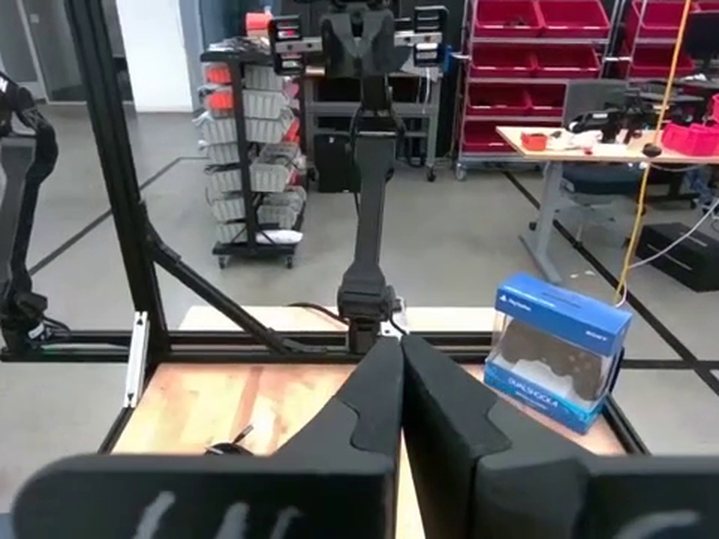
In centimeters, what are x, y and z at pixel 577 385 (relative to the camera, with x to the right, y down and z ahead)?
(31.4, 16.8, 69.9)

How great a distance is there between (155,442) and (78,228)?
3.259m

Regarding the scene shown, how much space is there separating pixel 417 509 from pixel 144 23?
19.504 ft

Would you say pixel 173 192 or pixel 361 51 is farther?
pixel 173 192

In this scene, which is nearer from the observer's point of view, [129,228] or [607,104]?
[129,228]

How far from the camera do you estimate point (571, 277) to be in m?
2.814

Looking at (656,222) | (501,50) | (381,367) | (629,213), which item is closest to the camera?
(381,367)

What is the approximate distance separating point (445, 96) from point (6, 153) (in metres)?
4.022

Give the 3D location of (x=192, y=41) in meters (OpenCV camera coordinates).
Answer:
(-1.815, -2.480, 5.140)

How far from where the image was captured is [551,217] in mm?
2873

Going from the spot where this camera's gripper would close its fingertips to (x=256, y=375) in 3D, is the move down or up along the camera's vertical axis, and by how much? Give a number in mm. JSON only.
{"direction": "down", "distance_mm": 159}

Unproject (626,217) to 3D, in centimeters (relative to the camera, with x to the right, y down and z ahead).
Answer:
(199.2, -38.6, 361.9)

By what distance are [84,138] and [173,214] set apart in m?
2.450

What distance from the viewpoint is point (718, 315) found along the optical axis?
8.123 ft

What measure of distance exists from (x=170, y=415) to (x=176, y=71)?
553.5cm

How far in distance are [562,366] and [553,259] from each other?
8.219ft

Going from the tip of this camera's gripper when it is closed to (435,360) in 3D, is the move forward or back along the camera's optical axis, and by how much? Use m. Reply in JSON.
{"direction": "back", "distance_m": 0.020}

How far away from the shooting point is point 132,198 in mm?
706

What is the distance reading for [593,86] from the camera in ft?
9.312

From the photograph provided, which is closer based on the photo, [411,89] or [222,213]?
[222,213]

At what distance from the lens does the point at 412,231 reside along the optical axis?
3380mm

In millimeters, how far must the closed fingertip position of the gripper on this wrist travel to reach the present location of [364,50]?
417

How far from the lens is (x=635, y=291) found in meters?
2.685

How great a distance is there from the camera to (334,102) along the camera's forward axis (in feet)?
13.629

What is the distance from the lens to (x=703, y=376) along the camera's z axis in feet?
6.741

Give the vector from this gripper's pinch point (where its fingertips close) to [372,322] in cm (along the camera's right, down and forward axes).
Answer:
(1.3, 7.1, 70.7)

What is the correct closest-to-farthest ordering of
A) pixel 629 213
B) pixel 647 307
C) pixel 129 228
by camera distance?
pixel 129 228, pixel 647 307, pixel 629 213
